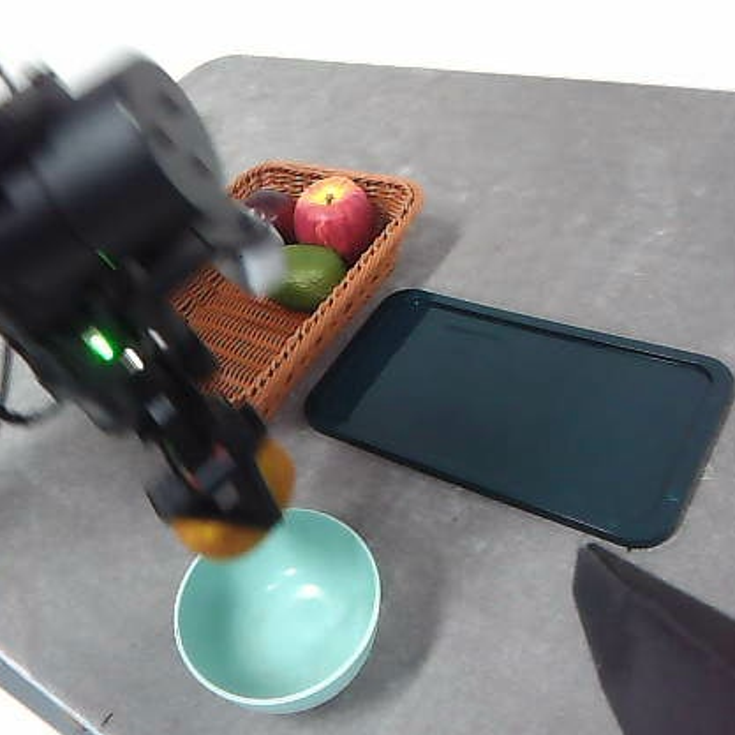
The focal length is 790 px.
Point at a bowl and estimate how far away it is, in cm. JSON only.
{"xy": [281, 633], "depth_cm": 48.7}
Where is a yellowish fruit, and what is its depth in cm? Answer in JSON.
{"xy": [309, 279], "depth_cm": 64.1}
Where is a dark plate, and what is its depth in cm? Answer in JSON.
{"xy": [519, 411], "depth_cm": 56.2}
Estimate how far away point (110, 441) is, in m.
0.645
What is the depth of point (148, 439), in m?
0.358
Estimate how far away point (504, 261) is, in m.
0.680
